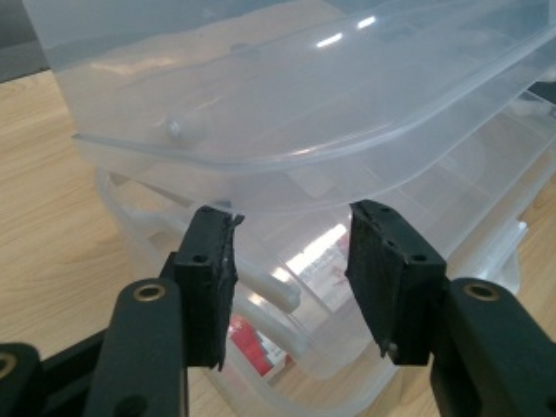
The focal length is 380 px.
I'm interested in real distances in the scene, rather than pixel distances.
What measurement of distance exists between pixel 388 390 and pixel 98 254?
9.07 inches

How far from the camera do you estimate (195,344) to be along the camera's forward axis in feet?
0.252

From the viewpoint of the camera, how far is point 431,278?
7.6 centimetres

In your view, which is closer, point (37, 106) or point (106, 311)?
point (106, 311)

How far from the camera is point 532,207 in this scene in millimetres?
411

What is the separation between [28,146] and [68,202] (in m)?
0.081

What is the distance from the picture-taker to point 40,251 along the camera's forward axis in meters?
0.273

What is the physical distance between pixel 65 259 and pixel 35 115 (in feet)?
0.581

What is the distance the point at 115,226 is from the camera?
0.983ft

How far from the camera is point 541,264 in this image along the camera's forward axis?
35.9 centimetres

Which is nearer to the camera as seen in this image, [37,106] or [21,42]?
[37,106]

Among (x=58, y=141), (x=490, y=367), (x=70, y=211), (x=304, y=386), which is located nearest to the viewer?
(x=490, y=367)

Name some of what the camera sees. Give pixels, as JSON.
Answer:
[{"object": "box", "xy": [303, 131]}]

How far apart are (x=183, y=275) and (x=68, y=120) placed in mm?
360

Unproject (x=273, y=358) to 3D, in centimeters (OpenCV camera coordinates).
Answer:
(-0.3, 9.6, 24.0)

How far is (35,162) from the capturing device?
0.323 metres

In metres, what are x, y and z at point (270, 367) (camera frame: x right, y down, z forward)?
(-0.005, 0.101, 0.239)

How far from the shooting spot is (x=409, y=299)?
77 mm
